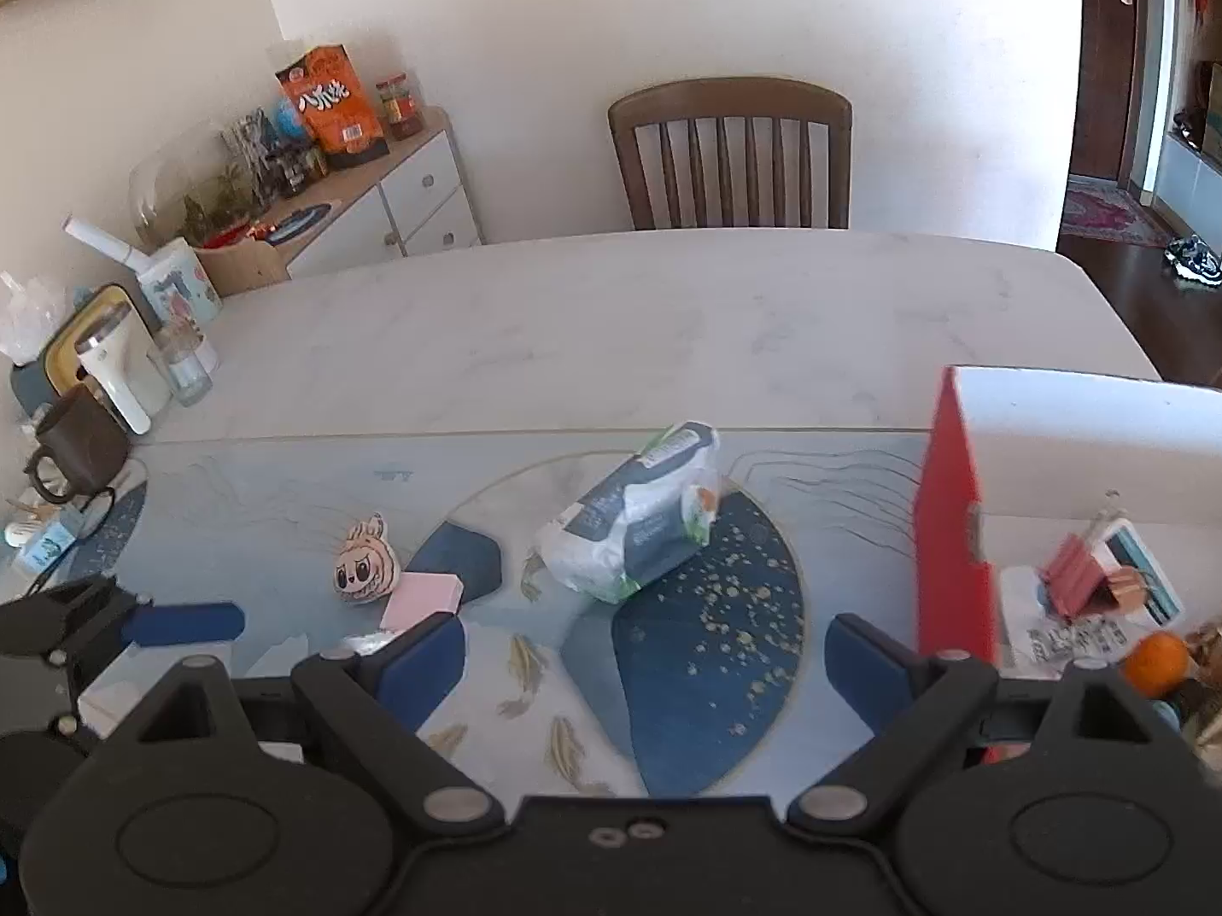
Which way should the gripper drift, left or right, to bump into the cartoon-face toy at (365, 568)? left
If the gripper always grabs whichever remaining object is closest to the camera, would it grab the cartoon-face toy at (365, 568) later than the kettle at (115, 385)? no
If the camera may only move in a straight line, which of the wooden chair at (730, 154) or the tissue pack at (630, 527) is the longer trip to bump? the wooden chair
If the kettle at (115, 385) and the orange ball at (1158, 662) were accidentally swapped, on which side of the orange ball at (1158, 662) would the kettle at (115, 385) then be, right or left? right
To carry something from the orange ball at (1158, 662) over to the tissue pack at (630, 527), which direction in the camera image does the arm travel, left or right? left
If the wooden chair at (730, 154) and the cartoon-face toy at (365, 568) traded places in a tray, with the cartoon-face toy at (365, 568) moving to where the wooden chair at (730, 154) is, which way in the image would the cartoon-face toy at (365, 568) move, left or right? right
